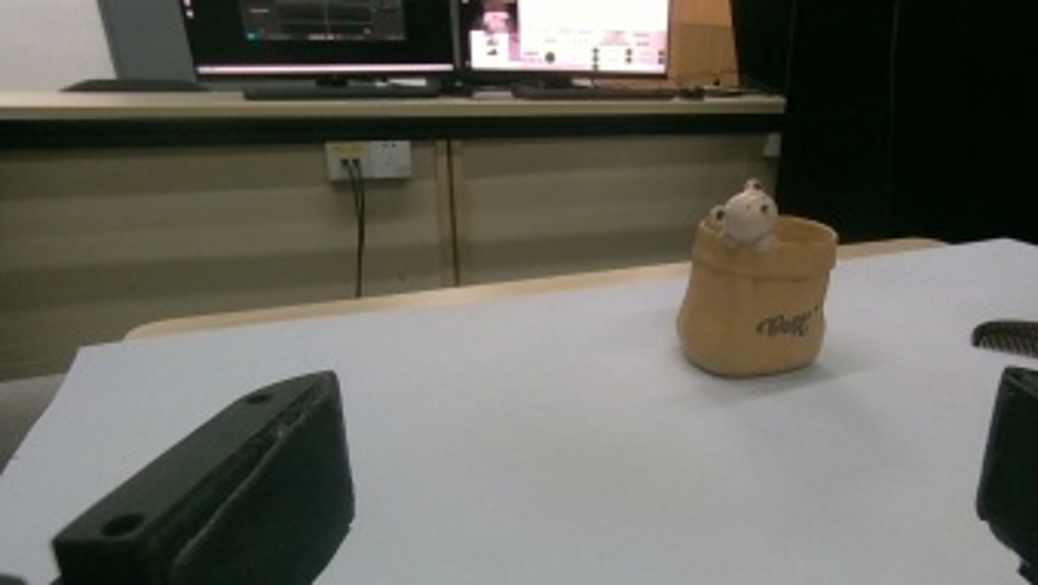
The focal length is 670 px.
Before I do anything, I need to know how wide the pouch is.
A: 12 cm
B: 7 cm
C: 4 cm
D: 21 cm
B

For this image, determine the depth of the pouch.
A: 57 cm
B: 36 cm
B

